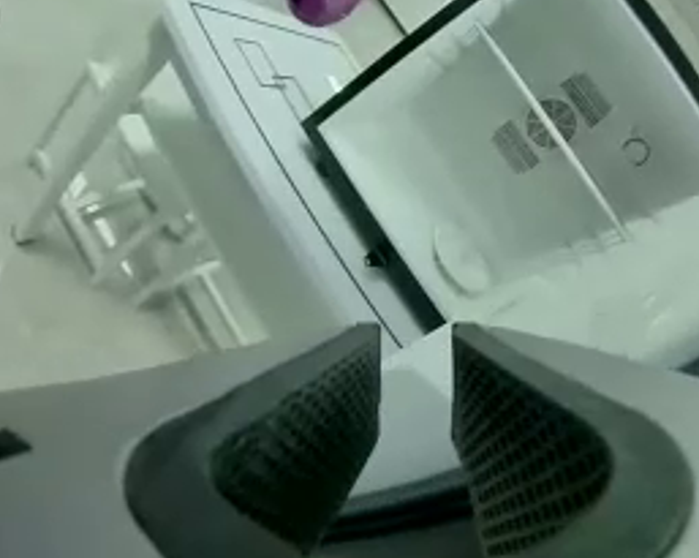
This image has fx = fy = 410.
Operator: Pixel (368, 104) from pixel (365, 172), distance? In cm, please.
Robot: 9.6 centimeters.
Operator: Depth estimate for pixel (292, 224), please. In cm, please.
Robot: 48.2 centimeters.
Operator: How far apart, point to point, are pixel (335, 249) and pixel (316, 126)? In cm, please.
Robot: 16.5 centimeters.
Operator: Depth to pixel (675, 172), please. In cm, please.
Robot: 47.3 centimeters.
